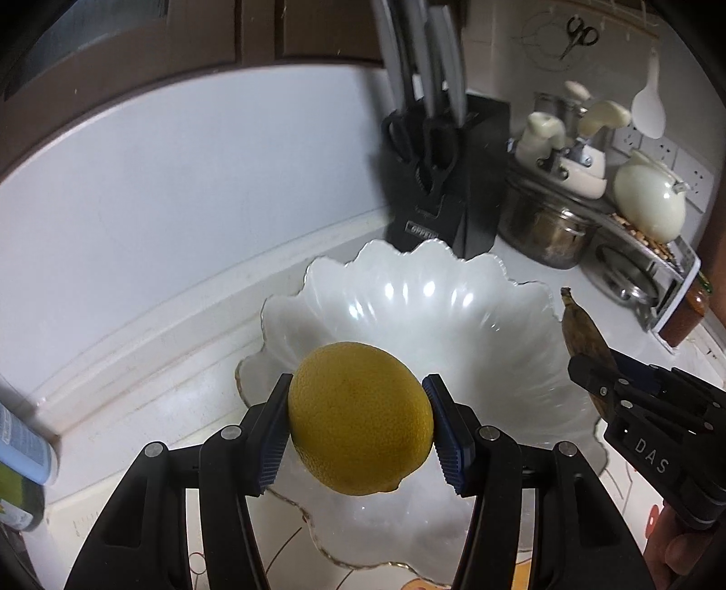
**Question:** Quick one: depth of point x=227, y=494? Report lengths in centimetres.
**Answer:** 4.8 cm

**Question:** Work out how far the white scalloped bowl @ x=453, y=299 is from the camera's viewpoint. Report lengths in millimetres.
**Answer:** 274 mm

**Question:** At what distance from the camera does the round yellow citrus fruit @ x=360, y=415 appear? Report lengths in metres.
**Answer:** 0.080 m

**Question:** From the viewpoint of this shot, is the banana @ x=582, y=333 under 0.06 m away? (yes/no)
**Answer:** No

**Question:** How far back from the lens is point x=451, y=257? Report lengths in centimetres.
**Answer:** 27.3 cm

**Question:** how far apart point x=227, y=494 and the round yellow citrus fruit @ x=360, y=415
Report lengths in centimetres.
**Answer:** 4.5 cm

